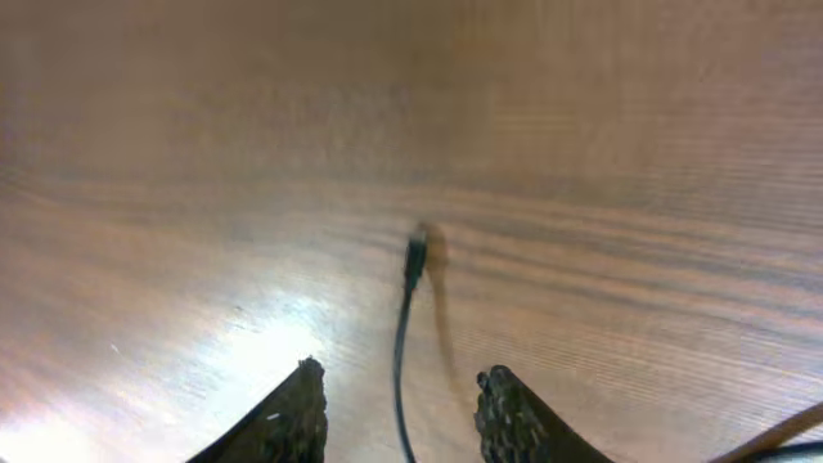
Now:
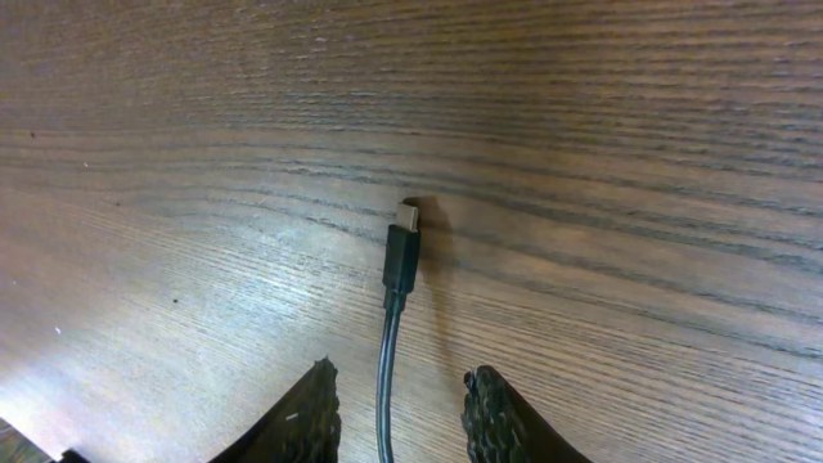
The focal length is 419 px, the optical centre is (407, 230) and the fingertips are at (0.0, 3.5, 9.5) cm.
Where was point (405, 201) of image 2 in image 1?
[421, 226]
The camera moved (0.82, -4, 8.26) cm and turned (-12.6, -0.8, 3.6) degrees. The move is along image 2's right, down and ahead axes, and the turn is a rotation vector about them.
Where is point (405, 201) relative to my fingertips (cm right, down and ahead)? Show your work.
In image 1: (421, 226)
Lens distortion: small
Corrected for the turn = (421, 226) rotated by (12.6, 0.8, -3.6) degrees = (424, 131)
Disparity in y = 131 - 201 = -70 px
Pixels from centre = 131 - 230 = -99 px
Depth = (focal length × move down - pixels from centre × move ahead) / disparity = (419 × (-4) - (-99) × 8.26) / (-70) = (-1676 - (-817.74)) / (-70) = -858.26 / (-70) = 12.3 cm
Right of the camera = (x - centre x) × depth / focal length = (405 - 407) × 12.3 / 419 = -0.1 cm
Down from the camera = (y - centre y) × depth / focal length = (201 - 230) × 12.3 / 419 = -0.9 cm
From the fingertips = (right, down, depth) - fingertips = (-0.1, -0.9, 12.3) - (0.0, 3.5, 9.5) = (-0.1, -4.4, 2.8) cm
If I closed now, would that point be between the fingertips? no
